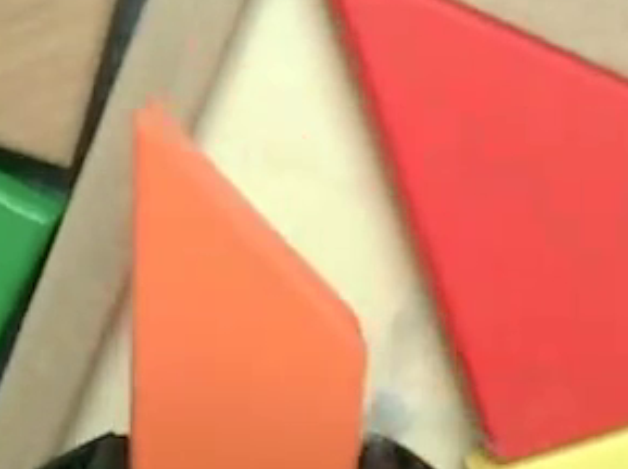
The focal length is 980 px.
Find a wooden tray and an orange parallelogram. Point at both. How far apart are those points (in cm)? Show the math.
Wooden tray: pixel (203, 1), depth ≈ 10.7 cm
Orange parallelogram: pixel (235, 370), depth ≈ 10.7 cm
Offset across the image ≈ 4.1 cm
Depth offset = 10.7 - 10.7 = 0.0 cm
Total distance = sqrt(offset across the image^2 + depth offset^2) = sqrt(4.1^2 + 0.0^2) = 4.1 cm
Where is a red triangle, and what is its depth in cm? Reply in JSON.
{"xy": [572, 239], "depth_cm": 11.3}
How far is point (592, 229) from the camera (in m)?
0.113
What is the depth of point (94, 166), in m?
0.114
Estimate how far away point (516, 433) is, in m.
0.121
